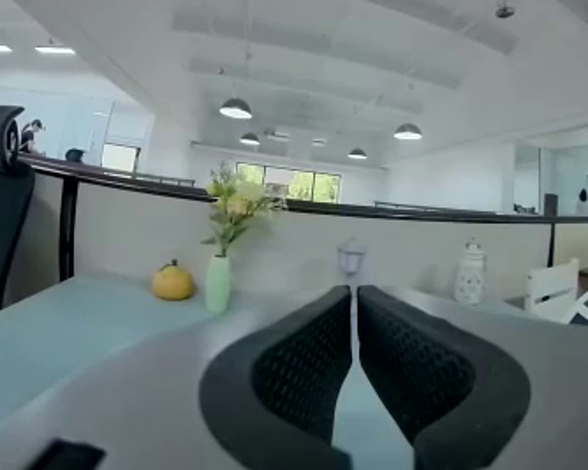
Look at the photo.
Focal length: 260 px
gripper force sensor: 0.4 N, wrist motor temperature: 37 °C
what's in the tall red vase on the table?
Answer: the vase is pale green, and it holds flowers
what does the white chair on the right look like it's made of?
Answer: maybe painted wood or plastic
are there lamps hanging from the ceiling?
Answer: yes, several
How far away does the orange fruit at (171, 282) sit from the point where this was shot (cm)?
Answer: 64 centimeters from the camera.
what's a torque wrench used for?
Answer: it's used to tighten bolts or nuts to a specific torque.
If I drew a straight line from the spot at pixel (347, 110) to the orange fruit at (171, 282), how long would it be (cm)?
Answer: My estimate is 583 centimeters.
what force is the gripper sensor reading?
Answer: the gripper force sensor reads 0.4 N.
